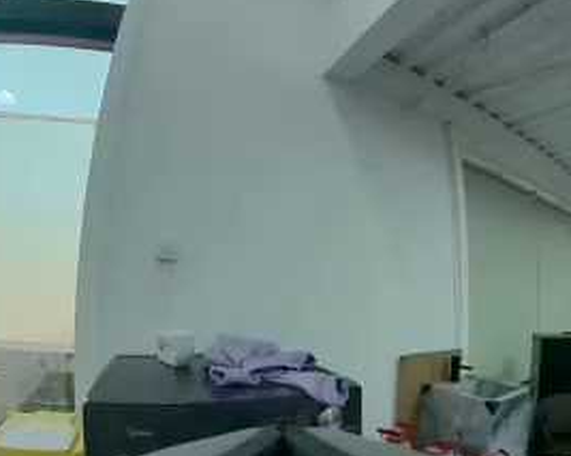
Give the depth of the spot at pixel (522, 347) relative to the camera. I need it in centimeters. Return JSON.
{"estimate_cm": 277.6}
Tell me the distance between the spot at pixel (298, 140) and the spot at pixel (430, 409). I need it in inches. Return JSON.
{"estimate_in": 73.0}
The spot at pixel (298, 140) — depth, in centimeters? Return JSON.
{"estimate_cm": 180.0}
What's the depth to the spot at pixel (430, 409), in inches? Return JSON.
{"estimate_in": 69.5}
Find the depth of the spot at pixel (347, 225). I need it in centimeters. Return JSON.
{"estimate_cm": 183.8}
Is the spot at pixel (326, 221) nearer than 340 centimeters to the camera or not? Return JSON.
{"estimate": true}
